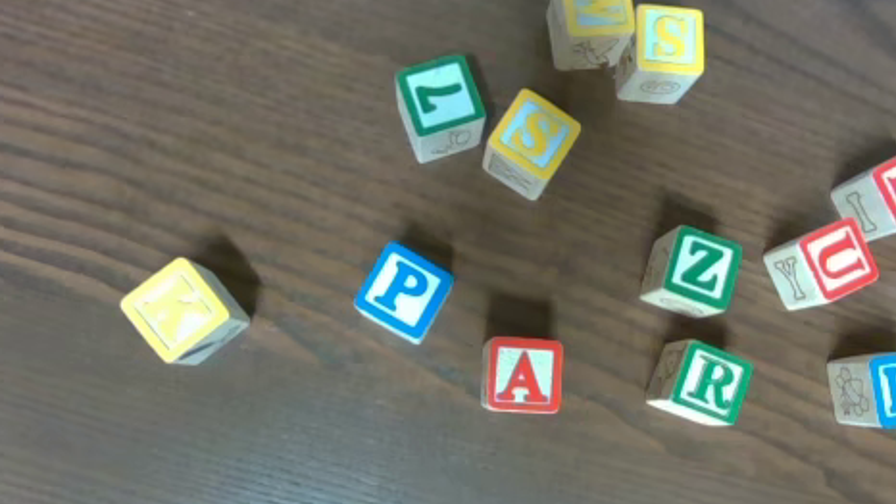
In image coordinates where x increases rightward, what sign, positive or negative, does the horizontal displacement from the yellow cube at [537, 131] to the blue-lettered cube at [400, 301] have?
Negative.
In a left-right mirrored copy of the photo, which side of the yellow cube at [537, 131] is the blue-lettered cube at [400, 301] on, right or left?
Right.
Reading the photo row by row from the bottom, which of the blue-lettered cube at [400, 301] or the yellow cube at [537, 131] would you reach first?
The blue-lettered cube.
